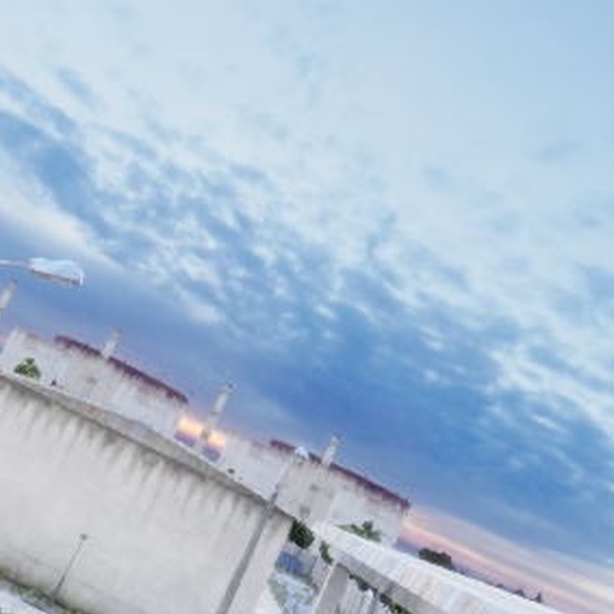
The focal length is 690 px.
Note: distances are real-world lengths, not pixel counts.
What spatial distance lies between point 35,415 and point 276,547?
12.6 meters

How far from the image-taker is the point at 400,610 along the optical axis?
75.3 metres

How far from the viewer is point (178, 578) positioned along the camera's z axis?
30010mm

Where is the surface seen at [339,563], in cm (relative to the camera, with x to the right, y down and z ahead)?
(63, 580, 1539)

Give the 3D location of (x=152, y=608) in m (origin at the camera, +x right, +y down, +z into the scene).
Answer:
(-6.97, 13.55, 29.54)

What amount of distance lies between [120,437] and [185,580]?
7.07 meters

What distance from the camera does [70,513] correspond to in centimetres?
2990

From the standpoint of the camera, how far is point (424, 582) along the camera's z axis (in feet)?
27.2

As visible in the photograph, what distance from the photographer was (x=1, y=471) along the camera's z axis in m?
29.8

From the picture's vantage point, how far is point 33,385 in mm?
30951

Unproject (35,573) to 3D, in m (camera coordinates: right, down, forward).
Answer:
(-12.19, 12.03, 29.08)

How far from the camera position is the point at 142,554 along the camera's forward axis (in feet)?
98.4

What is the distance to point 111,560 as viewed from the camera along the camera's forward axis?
2973cm

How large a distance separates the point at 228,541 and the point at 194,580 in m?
2.30

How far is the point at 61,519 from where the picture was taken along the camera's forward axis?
2978cm
